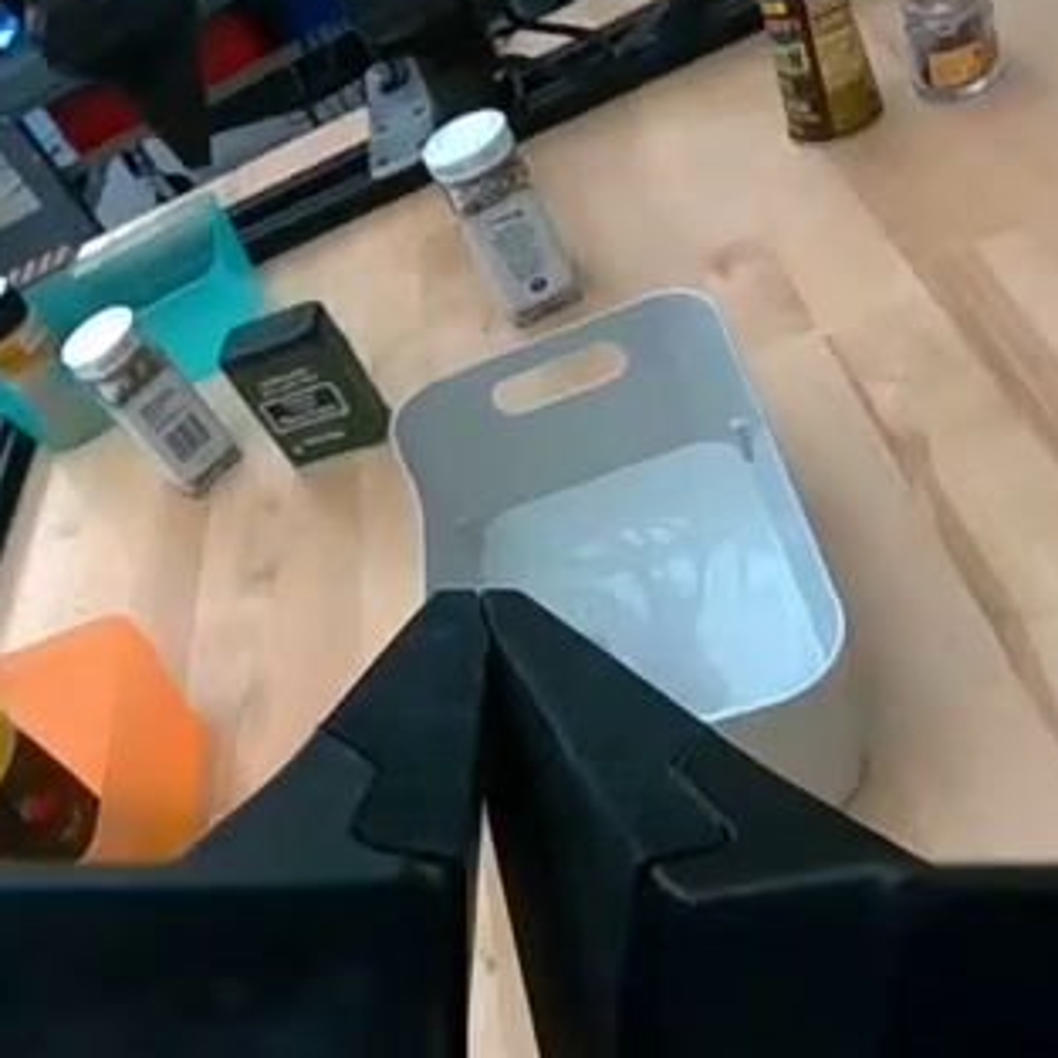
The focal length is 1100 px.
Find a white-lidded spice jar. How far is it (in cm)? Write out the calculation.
Position in the image: (157, 410)
Edges: (83, 322), (221, 475)
Apparent span = √((221 − 83)² + (475 − 322)²) = 206 px
Actual span ≈ 11.4 cm
Distance = focal length × actual span / apparent span = 1100 × 11.4 / 206 = 60.9 cm
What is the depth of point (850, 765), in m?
0.334
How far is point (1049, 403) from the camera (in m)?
0.410
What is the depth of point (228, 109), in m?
2.715
